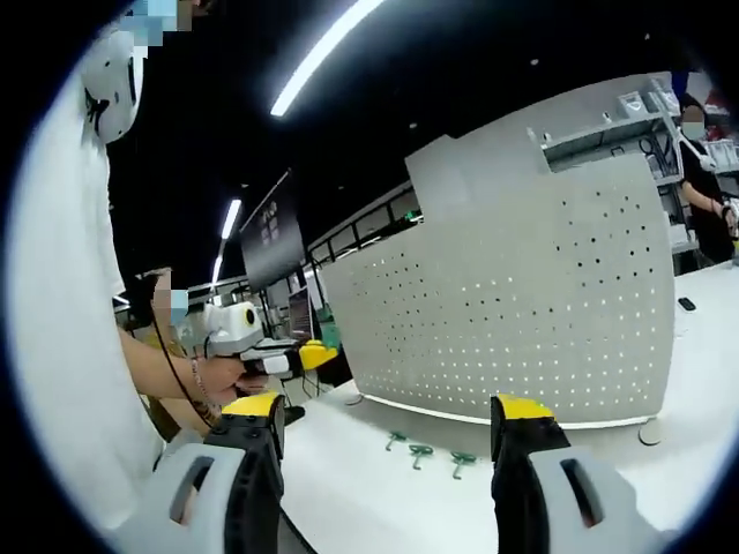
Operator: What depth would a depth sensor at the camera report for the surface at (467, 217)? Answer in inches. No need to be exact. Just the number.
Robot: 13
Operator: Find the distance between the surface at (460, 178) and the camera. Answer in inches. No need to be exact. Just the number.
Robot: 102
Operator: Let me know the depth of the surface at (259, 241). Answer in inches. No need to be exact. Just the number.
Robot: 39
